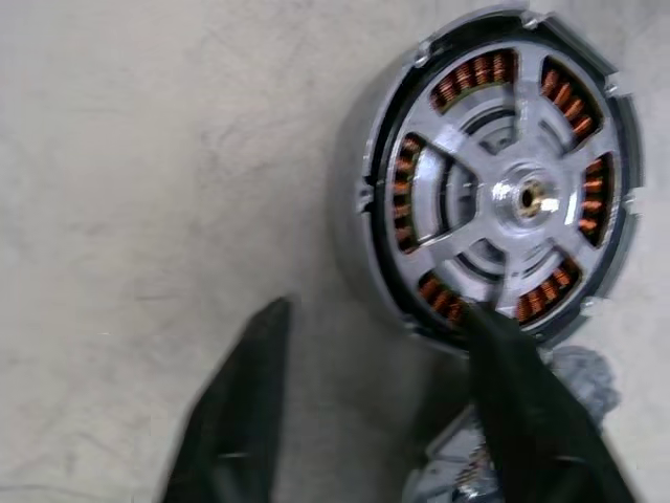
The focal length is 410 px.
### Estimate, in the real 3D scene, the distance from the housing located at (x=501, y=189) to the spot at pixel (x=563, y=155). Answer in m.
0.023 metres

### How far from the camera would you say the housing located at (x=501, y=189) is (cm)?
10.5 centimetres

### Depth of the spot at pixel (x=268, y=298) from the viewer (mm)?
107 millimetres

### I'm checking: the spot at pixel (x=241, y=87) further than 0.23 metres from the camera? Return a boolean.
false

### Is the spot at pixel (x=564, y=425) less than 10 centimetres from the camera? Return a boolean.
true

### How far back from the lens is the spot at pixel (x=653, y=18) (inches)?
5.6 inches

